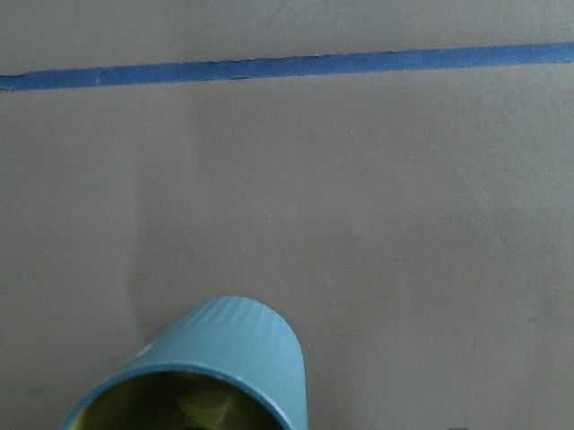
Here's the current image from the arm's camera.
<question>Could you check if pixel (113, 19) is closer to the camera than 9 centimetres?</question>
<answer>nope</answer>
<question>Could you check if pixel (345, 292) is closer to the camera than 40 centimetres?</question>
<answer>yep</answer>
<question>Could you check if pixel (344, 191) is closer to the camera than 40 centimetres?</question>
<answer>yep</answer>
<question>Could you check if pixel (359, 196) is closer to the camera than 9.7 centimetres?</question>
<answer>nope</answer>
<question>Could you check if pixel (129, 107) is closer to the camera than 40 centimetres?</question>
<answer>yep</answer>
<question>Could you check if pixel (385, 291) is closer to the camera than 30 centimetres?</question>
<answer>yep</answer>
